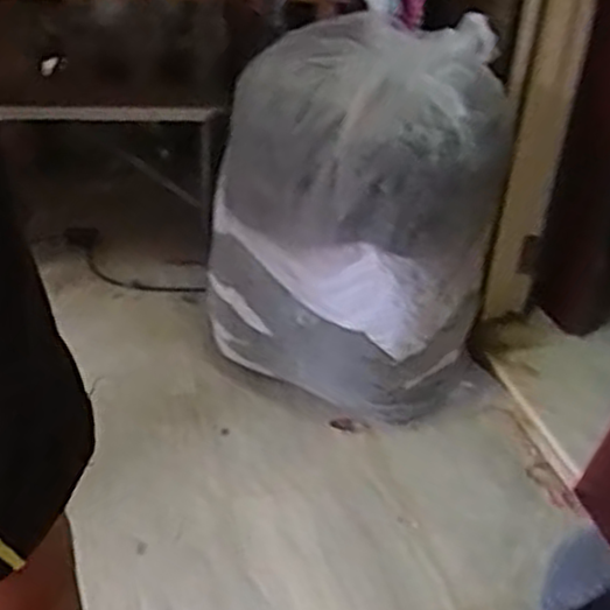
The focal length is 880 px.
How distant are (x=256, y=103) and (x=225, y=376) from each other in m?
0.567

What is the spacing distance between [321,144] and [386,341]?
1.177 feet

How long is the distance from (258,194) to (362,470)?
1.720ft

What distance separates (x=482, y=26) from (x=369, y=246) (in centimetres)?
48.4

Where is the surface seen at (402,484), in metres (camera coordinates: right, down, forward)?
(0.172, 0.316, 1.552)

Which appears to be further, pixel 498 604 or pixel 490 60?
pixel 490 60

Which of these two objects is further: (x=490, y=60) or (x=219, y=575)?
(x=490, y=60)

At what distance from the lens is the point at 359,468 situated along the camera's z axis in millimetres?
1564

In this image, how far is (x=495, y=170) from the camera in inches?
55.13

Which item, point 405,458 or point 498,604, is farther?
point 405,458

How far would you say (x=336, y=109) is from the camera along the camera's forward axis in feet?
4.912

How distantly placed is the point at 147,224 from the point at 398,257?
0.885 meters

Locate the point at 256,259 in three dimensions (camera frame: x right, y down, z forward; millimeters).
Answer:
(-90, -84, 1612)

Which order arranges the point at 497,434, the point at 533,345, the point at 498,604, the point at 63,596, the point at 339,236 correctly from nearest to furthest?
1. the point at 63,596
2. the point at 498,604
3. the point at 339,236
4. the point at 497,434
5. the point at 533,345

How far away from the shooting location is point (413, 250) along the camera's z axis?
56.99 inches

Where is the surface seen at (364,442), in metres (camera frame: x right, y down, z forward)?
(0.110, 0.255, 1.634)

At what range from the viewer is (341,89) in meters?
1.520

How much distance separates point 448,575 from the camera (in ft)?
4.550

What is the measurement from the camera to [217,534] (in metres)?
1.429

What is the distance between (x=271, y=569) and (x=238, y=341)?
49.3 centimetres

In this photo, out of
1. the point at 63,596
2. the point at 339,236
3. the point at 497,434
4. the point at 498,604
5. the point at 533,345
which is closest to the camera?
the point at 63,596

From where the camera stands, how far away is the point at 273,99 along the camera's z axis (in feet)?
5.022

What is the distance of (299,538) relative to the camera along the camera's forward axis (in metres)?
1.430
